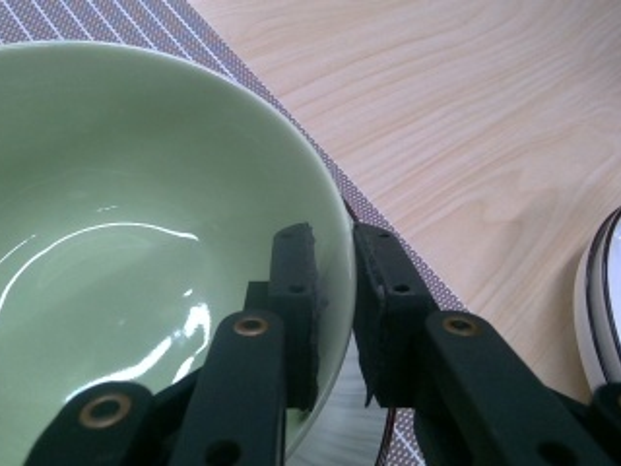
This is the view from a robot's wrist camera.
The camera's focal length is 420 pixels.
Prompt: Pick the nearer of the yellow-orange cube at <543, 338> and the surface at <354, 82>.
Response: The camera can't see the yellow-orange cube from here.

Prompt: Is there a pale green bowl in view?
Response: yes

